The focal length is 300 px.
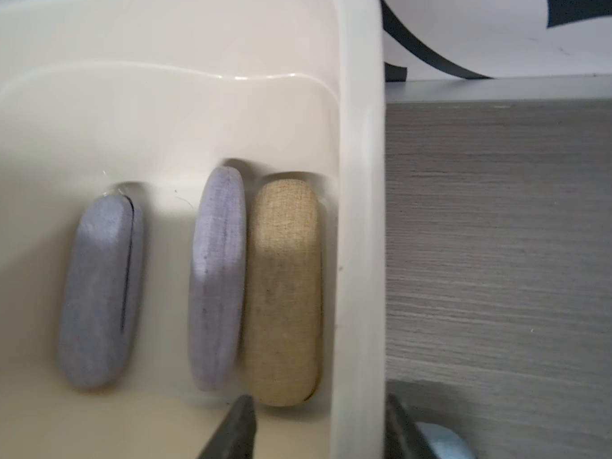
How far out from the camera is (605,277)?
0.208 m

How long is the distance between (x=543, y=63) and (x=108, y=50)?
321mm

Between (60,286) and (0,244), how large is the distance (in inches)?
1.96

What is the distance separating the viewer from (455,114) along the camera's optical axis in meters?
0.266

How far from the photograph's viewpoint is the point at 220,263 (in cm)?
21.2

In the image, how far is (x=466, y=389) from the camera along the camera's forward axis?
218mm

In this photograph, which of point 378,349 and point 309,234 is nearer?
point 378,349

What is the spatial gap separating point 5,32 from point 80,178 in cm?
13.4

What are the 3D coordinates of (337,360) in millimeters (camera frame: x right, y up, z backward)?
(8, -32, -76)

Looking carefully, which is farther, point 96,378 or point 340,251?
point 96,378

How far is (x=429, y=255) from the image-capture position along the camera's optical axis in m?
0.246

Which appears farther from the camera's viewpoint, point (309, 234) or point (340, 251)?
point (309, 234)

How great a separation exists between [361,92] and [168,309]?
0.802 feet

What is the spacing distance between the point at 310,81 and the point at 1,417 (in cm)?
28.7

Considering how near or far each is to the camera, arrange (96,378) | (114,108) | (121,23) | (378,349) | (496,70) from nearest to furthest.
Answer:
(378,349) < (121,23) < (114,108) < (96,378) < (496,70)

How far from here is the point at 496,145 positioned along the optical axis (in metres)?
0.250

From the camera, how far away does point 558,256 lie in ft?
0.721

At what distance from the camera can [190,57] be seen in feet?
0.496

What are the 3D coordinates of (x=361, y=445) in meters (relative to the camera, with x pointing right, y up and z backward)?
(0.014, -0.050, -0.072)

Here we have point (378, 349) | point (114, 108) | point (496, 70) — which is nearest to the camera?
point (378, 349)

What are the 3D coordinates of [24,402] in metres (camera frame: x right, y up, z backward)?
(-0.203, -0.117, -0.230)

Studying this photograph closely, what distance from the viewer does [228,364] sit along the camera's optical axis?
0.211 m

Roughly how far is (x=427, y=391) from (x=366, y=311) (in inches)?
7.65
